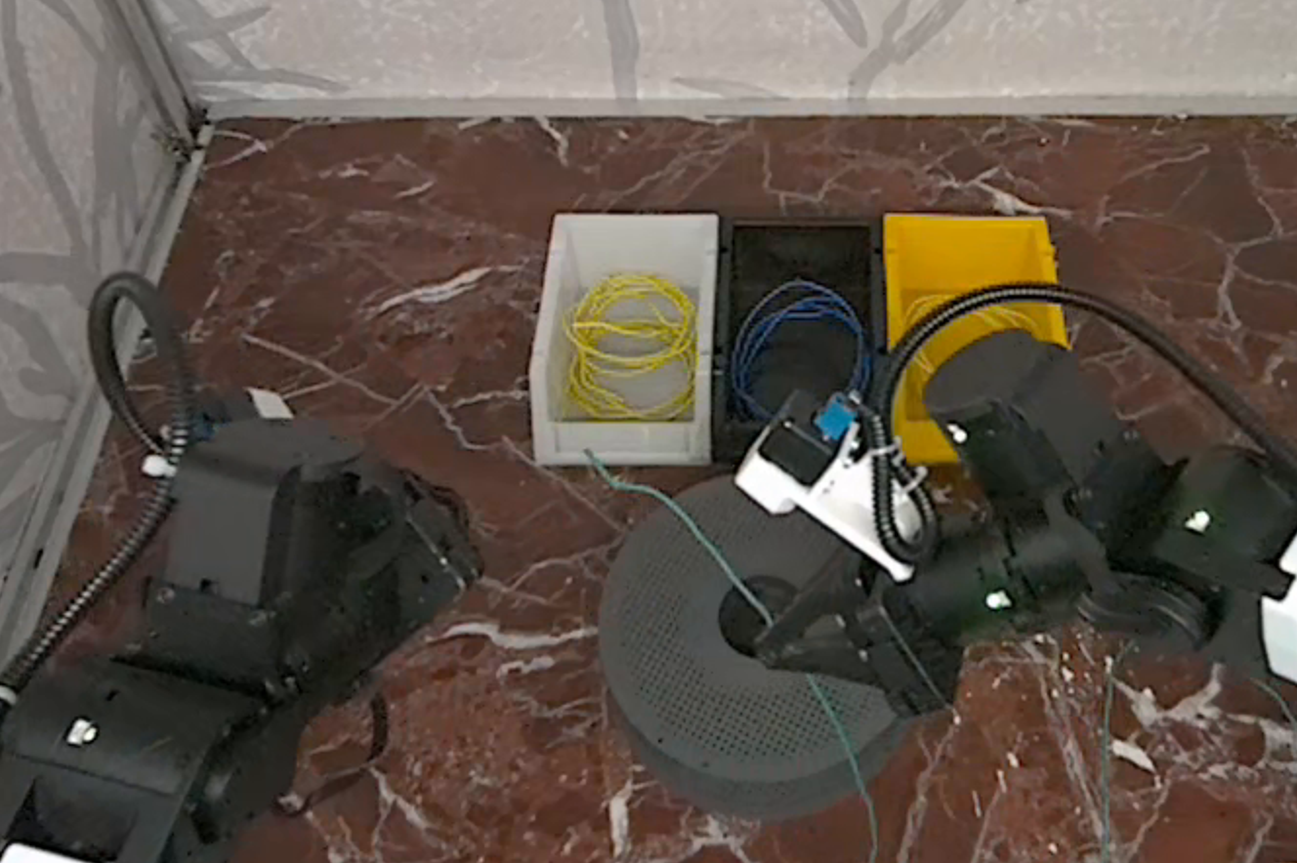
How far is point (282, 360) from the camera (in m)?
1.078
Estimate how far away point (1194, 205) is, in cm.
118.1
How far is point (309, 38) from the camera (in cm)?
121.7
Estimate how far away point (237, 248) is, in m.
1.148
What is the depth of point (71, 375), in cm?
111.7
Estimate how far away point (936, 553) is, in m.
0.660
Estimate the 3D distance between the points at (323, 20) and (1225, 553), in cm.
91.3
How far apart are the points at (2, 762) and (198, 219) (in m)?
0.756
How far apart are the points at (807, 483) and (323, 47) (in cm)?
75.2
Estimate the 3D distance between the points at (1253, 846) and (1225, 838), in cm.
1.6
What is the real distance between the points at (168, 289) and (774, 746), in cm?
61.6
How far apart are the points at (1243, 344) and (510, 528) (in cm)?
55.6
